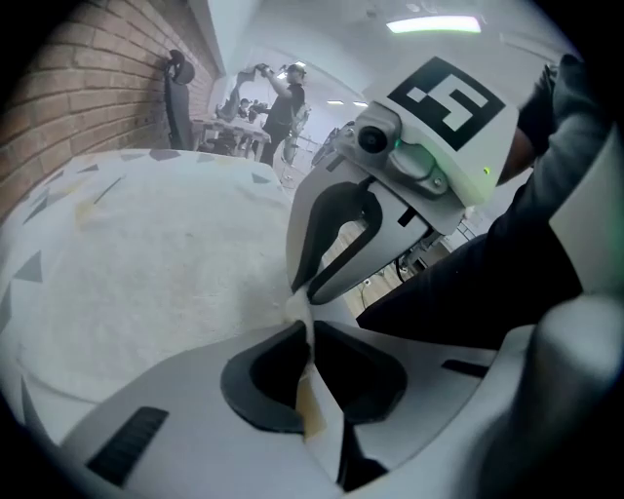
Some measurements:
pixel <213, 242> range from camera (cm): 13.8
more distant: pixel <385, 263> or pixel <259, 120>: pixel <259, 120>
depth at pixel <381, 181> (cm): 10.3
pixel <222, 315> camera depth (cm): 9.7
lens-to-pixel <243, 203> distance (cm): 20.7
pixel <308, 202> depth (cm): 12.0
